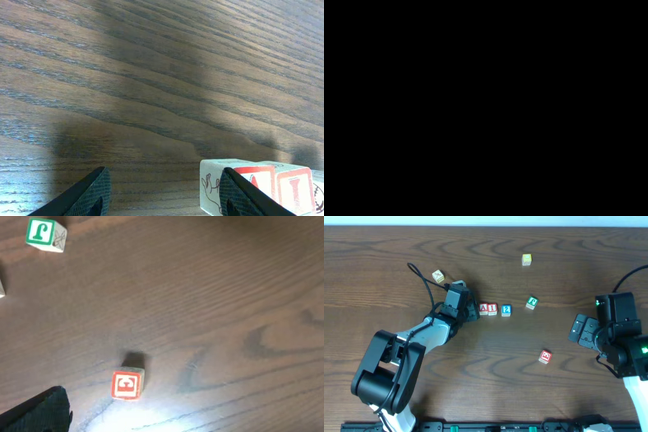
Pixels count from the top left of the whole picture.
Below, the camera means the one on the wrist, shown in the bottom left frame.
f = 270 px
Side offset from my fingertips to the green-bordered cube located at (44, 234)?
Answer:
Left 17.0 cm
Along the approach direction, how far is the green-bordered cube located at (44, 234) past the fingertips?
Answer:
23.1 cm
